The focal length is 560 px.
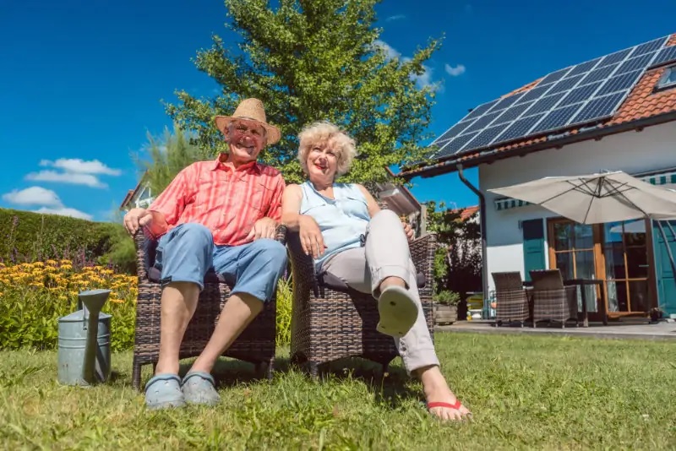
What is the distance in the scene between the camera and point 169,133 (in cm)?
1250

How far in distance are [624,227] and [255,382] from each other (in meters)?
8.26

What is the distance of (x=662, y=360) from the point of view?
3.73 metres

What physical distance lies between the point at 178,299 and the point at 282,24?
756 centimetres

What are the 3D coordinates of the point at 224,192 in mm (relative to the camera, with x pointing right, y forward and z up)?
(-560, 2744, 160)

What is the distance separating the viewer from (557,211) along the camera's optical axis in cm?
770

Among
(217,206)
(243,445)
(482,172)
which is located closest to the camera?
(243,445)

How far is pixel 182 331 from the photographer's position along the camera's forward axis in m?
2.22

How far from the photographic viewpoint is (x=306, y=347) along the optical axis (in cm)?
263

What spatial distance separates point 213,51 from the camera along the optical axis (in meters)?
9.34

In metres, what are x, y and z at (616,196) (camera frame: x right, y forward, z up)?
(3.66, 7.32, 0.38)

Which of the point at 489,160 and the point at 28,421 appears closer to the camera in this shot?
the point at 28,421

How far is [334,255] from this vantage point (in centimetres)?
269

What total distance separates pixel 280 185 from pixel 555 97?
9542mm

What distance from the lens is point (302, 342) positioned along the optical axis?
8.98 ft

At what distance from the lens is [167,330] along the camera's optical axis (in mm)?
2178

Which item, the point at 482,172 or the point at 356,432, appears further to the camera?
the point at 482,172

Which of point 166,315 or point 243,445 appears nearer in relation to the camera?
point 243,445

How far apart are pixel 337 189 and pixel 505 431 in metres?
1.58

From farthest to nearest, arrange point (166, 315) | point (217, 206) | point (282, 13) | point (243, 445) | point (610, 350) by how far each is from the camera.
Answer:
1. point (282, 13)
2. point (610, 350)
3. point (217, 206)
4. point (166, 315)
5. point (243, 445)

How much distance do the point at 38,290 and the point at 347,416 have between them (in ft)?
15.4

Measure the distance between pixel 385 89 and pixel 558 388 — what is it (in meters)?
7.37

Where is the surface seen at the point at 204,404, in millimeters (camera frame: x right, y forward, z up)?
(-478, 2002, -645)
